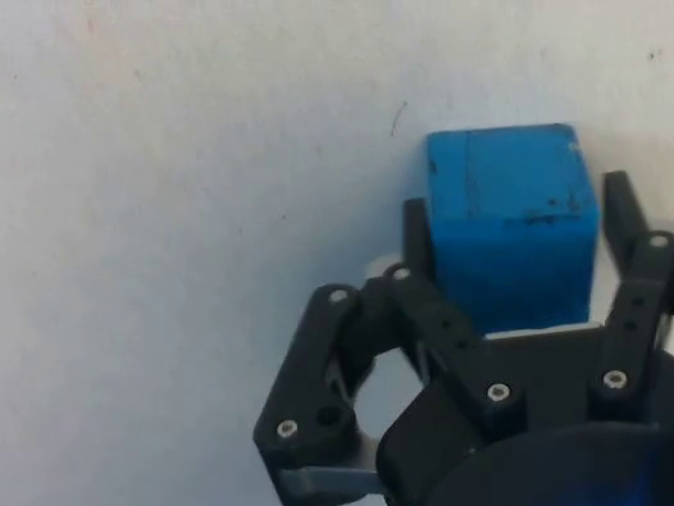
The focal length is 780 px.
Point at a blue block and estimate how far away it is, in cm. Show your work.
Pixel: (510, 199)
Edge pixels: (432, 234), (597, 223)
Apparent size = sqrt((597 - 432)^2 + (234 - 223)^2) = 165 px
Real size: about 4.7 cm
Depth = focal length * real size / apparent size = 780 * 4.7 / 165 = 22.2 cm
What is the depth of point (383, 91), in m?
0.251
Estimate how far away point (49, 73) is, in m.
0.247
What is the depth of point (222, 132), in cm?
26.1
